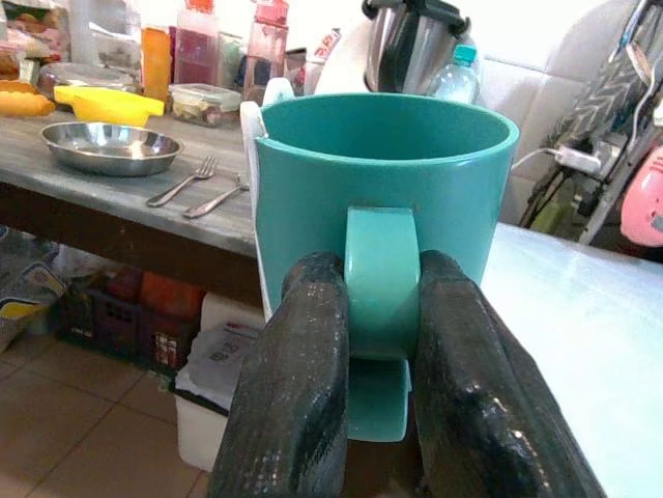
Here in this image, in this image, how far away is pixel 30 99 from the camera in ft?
2.09

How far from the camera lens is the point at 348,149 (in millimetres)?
172

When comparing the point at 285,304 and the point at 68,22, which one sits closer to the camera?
the point at 285,304

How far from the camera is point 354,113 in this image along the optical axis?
0.17 meters

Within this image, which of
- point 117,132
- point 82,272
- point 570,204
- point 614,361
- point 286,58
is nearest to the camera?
point 614,361

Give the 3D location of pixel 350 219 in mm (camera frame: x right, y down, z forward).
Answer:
(4, -5, 91)

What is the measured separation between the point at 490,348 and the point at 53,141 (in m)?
0.60

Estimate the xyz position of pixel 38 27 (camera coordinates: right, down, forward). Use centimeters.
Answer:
(-69.3, -50.7, 100.1)

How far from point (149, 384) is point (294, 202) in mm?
1202

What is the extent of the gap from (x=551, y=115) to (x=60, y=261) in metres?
1.26

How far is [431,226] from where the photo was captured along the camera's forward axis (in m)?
0.10

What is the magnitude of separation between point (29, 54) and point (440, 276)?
4.015 ft

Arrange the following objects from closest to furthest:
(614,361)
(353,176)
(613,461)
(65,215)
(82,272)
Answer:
(353,176), (613,461), (614,361), (65,215), (82,272)

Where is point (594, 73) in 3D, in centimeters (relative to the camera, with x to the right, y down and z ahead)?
(57.0, -36.4, 90.8)

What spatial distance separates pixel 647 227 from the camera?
1.928 feet

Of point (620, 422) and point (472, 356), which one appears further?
point (620, 422)

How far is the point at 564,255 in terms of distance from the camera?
1.958 feet

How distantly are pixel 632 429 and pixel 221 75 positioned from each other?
1036mm

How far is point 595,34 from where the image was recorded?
0.88 meters

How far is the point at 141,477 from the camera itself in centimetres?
90.2

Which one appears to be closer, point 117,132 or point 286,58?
point 117,132

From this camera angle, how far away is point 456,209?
101 millimetres

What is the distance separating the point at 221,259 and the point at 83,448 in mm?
783
